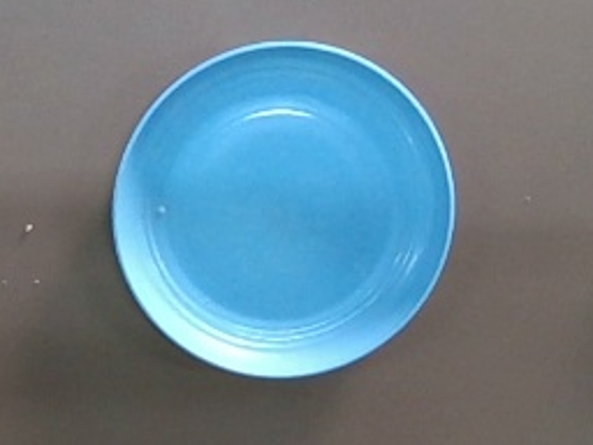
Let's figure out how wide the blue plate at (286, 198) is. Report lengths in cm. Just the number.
19.6
